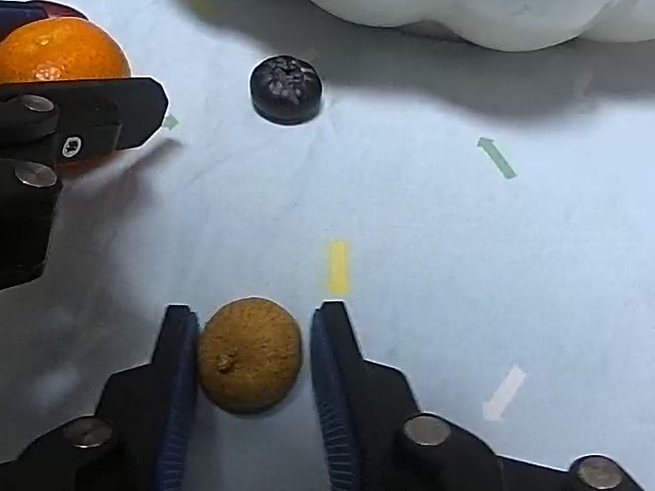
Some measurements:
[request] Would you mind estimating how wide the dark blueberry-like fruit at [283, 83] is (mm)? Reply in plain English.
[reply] The real width of the dark blueberry-like fruit at [283, 83] is roughly 21 mm.
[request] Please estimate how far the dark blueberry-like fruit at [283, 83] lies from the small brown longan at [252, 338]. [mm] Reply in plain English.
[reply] The dark blueberry-like fruit at [283, 83] and the small brown longan at [252, 338] sit about 81 mm from each other.
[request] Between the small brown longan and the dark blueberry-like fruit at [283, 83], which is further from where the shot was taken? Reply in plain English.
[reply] Comparing the dark blueberry-like fruit at [283, 83] with the small brown longan, the object at greater depth is the dark blueberry-like fruit.
